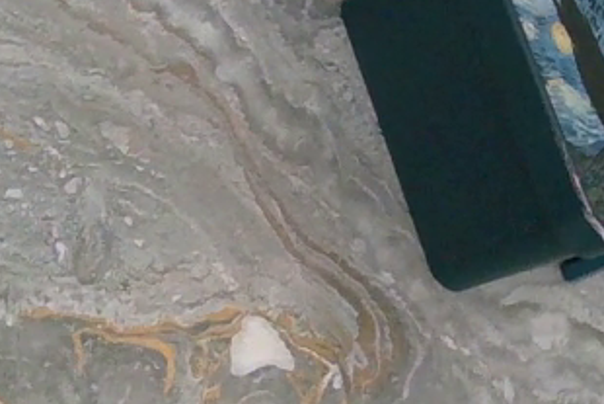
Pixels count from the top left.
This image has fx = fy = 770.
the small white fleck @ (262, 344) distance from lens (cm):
23.1
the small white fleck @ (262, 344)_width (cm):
1.7
